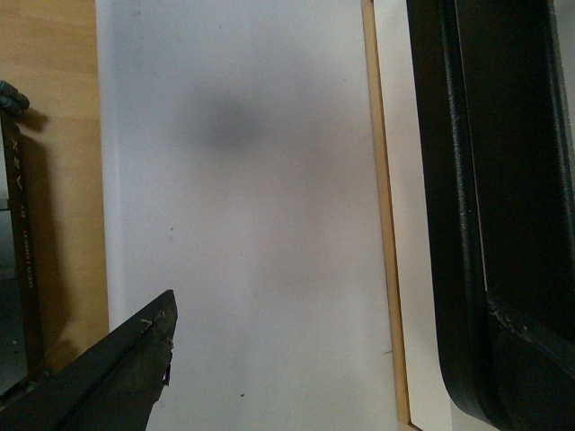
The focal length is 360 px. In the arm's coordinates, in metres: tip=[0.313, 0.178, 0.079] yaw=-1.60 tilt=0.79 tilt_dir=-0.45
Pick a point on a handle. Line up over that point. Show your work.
Handle: at (463, 270)
Spot straight below the gripper: (213, 290)
Gap right in the image: about 0.028 m
Gap up in the image: about 0.009 m
Image right, in the arm's axes = (cos(yaw), sin(yaw)) = (cos(-1.60), sin(-1.60)) = (-0.029, -1.000)
Image up, in the arm's axes = (-sin(yaw), cos(yaw)) = (1.000, -0.029)
Move = gap right * image right + gap up * image up = 0.028 * (-0.029, -1.000) + 0.009 * (1.000, -0.029) = (0.008, -0.028) m
Goal = tip + move = (0.313, 0.178) + (0.008, -0.028) = (0.321, 0.150) m
Distance to move = sqrt(0.008^2 + (-0.028)^2) = 0.029 m
Lined up before moving (within 0.02 m)? 0.029 >= 0.02, so no
